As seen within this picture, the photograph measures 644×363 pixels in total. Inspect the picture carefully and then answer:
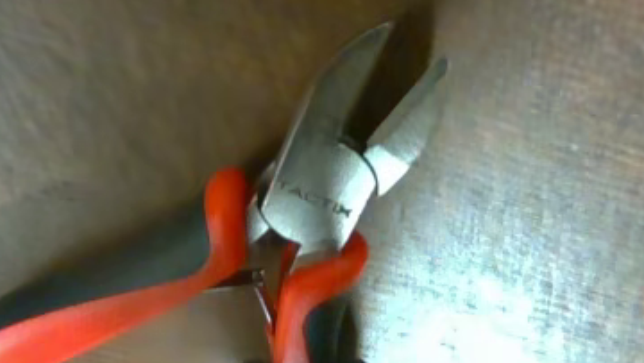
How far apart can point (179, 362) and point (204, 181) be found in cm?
3.8

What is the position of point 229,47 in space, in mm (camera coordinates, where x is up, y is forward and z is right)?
(18, 76, -12)

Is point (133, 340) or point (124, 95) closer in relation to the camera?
point (124, 95)

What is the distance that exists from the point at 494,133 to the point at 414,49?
0.055 ft

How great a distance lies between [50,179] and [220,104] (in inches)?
1.18

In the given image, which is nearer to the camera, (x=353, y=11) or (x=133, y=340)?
(x=353, y=11)

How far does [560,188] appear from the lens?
0.084m

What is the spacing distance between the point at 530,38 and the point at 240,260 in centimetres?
5.0

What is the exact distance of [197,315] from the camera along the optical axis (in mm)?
96

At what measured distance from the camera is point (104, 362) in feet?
0.339

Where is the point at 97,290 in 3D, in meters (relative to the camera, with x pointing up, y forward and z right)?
(-0.017, 0.090, -0.036)

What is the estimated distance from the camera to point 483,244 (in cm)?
8.8

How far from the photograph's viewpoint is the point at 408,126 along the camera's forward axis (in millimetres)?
77

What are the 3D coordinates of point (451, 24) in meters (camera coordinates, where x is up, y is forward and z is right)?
(0.020, 0.074, 0.016)

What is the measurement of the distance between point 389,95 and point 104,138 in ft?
0.135

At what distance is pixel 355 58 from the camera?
0.073 m

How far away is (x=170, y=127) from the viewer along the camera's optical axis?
3.23 inches

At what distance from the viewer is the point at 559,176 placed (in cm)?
8.3

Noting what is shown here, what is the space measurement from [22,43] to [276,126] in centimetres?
3.6

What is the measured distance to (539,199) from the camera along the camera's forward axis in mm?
84
